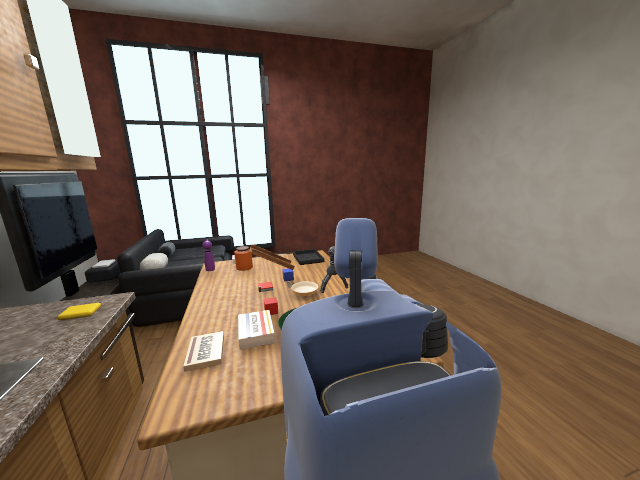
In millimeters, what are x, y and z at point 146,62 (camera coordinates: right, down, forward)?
(-2637, -2698, 4082)

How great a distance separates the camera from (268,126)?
190.73 inches

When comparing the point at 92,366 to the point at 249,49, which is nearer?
the point at 92,366

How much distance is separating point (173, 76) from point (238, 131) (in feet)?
3.952

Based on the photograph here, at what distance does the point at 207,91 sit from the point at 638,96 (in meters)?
5.432

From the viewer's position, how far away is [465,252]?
5065 millimetres

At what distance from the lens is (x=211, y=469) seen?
1218mm

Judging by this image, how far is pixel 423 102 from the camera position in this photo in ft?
18.319

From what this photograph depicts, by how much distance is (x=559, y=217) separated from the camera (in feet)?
11.521

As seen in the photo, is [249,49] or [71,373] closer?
[71,373]

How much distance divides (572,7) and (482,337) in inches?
158.85

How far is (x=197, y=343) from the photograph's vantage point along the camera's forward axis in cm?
152.3

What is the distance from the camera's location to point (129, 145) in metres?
4.242

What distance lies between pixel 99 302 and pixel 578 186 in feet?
16.864

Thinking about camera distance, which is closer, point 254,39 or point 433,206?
point 254,39

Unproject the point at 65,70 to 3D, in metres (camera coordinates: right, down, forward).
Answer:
(-1.672, -1.113, 1.764)

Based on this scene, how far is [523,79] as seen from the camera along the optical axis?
378.2 centimetres

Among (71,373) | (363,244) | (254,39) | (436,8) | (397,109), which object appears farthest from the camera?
(397,109)

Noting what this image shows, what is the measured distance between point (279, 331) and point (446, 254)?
4.824 metres

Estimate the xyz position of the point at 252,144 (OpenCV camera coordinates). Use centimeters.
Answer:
(-120.0, -169.8, 477.5)

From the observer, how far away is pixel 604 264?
10.218 ft

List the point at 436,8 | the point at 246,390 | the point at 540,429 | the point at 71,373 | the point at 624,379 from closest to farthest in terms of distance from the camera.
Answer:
the point at 246,390, the point at 71,373, the point at 540,429, the point at 624,379, the point at 436,8

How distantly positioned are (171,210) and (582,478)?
218.01 inches
